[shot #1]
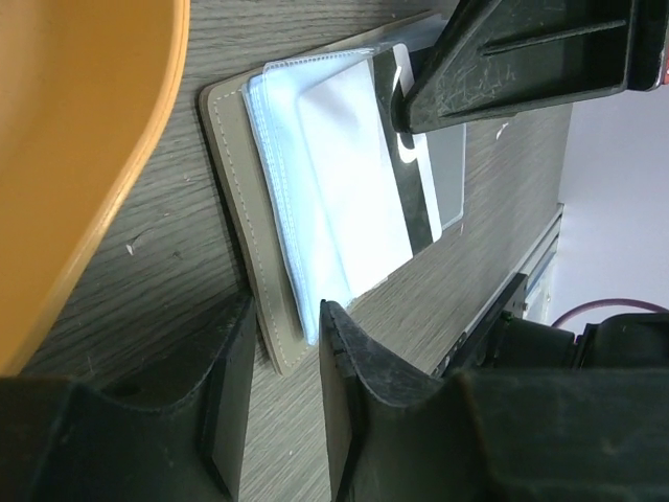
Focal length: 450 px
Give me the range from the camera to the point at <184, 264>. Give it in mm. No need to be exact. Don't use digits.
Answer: one hundred twenty-five millimetres
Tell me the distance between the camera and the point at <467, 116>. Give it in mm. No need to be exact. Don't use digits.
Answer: one hundred seventy-eight millimetres
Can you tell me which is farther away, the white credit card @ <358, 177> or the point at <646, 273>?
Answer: the point at <646, 273>
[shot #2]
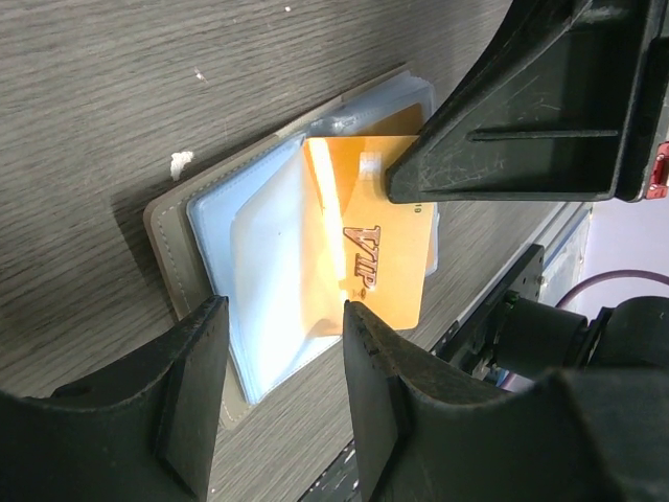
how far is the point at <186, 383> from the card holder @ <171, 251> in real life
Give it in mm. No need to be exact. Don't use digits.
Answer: sixty-two millimetres
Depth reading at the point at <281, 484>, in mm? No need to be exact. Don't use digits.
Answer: two hundred twenty-three millimetres
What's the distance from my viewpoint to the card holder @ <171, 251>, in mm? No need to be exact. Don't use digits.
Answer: one hundred thirty-nine millimetres
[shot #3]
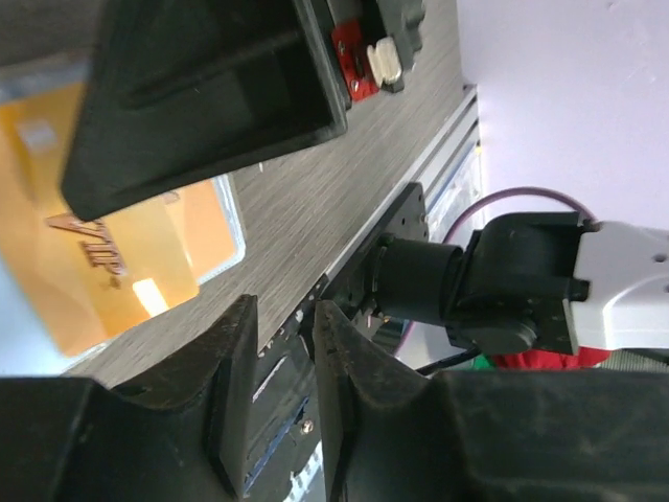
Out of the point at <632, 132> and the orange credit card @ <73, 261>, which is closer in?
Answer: the orange credit card @ <73, 261>
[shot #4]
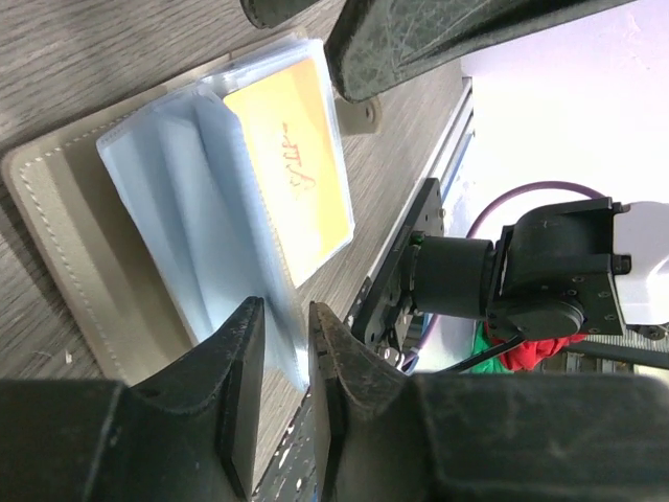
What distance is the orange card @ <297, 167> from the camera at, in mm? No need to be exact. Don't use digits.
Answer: one hundred ninety-four millimetres
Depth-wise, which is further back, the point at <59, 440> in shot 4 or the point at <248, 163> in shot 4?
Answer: the point at <248, 163> in shot 4
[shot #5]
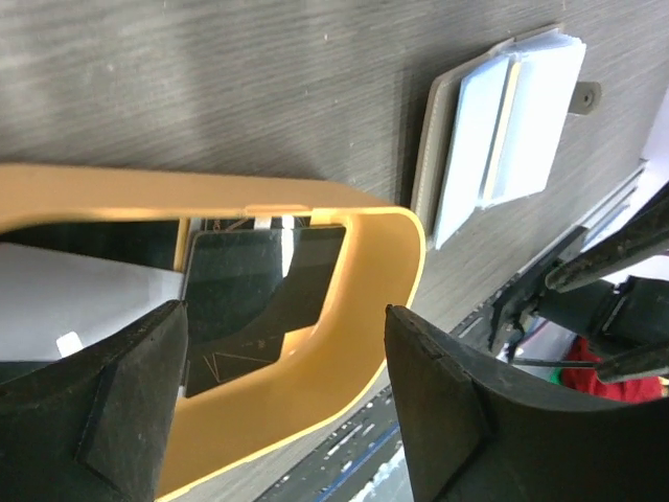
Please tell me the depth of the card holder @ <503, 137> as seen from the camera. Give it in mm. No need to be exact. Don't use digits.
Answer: two hundred eighty millimetres
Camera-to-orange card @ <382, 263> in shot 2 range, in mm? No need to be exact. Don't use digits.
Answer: one hundred ninety-six millimetres
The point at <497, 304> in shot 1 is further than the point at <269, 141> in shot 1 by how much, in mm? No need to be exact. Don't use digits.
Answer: three hundred three millimetres
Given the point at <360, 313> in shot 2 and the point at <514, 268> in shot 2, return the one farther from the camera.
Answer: the point at <514, 268> in shot 2
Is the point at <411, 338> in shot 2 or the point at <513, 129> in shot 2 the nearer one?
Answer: the point at <513, 129> in shot 2
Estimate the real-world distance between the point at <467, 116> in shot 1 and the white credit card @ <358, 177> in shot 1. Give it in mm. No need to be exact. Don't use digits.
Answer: forty-nine millimetres
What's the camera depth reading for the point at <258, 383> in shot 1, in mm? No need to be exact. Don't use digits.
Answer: one hundred sixty-four millimetres
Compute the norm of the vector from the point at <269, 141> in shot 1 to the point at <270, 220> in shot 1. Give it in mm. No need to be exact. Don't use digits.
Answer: twenty-four millimetres
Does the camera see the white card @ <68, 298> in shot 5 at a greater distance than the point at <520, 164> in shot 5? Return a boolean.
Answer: false
